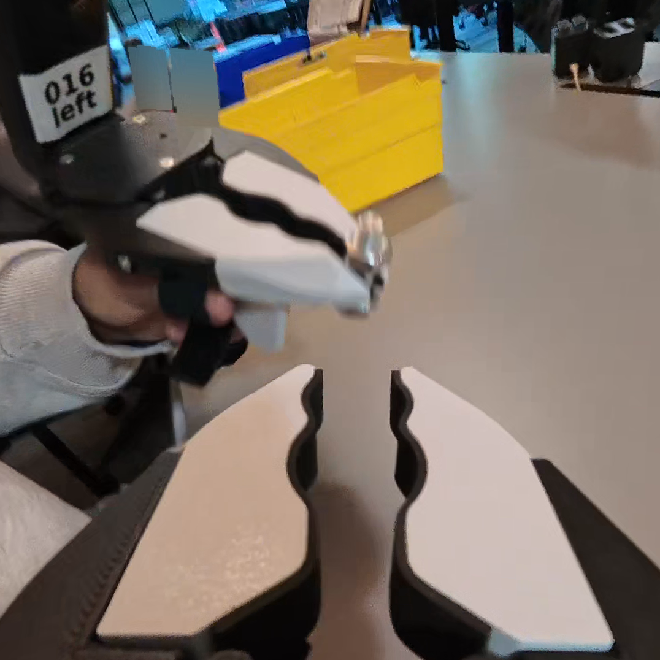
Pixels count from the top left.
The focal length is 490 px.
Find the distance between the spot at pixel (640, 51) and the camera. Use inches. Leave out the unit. 25.2
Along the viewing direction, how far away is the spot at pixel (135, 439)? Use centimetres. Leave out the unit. 146.7
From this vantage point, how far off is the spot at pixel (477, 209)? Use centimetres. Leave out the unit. 47.6
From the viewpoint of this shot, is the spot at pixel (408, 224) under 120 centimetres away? yep
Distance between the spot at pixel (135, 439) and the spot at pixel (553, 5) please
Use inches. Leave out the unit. 131.3
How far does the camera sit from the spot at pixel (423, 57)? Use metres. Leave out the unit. 1.286
